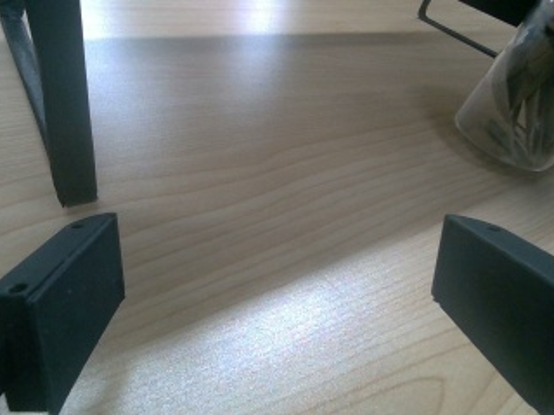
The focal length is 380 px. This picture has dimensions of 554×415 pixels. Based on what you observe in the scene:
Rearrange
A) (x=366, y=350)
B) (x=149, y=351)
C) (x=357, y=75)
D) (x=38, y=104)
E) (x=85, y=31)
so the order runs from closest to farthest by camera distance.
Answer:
1. (x=149, y=351)
2. (x=366, y=350)
3. (x=38, y=104)
4. (x=85, y=31)
5. (x=357, y=75)

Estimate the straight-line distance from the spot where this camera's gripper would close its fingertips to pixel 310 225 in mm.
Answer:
61

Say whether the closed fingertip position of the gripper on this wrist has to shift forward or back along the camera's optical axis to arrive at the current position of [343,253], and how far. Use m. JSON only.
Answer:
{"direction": "forward", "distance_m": 0.052}

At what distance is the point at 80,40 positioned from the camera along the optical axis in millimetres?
103

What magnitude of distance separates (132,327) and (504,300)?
4.04 inches

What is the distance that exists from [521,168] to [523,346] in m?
0.205

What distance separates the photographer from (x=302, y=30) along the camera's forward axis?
1.168 feet

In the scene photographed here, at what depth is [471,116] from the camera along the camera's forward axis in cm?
24.7

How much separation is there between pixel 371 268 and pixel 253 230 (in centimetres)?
5.2

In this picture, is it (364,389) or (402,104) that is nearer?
(364,389)

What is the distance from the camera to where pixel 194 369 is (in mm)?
115

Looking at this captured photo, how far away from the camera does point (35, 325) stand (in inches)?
2.10

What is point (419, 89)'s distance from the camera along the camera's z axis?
1.040ft

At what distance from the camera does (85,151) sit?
12.7cm

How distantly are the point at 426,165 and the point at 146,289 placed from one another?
0.180 metres

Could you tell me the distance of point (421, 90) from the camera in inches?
12.45

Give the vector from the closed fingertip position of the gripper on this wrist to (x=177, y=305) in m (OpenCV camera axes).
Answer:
(-0.035, 0.026, 0.014)

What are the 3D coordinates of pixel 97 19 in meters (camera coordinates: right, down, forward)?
(-0.136, -0.142, 0.272)

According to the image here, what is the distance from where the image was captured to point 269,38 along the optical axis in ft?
1.052

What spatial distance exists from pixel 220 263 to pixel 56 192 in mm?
75

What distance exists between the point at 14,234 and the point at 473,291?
14.8 cm

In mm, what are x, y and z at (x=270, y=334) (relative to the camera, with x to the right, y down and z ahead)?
(-2, 44, 130)

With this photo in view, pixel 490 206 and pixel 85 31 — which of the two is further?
pixel 85 31

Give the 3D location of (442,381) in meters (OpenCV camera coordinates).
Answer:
(0.057, 0.060, 0.134)

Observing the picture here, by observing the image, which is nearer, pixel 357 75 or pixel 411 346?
pixel 411 346

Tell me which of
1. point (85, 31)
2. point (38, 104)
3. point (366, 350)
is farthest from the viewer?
point (85, 31)

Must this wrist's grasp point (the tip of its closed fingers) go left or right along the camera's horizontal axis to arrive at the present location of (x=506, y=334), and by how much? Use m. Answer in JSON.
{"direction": "right", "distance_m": 0.046}
